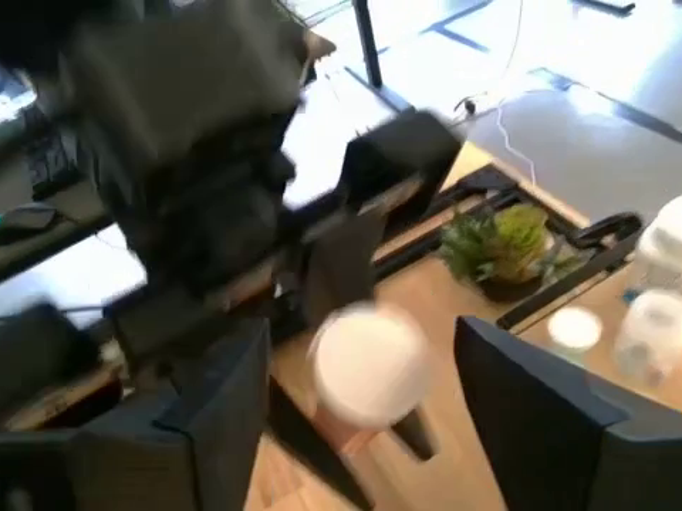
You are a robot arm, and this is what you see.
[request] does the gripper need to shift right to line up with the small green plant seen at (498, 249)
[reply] Yes.
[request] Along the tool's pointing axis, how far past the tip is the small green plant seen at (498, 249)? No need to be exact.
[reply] Around 0.34 m.
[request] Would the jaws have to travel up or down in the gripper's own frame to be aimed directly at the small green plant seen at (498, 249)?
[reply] Down.
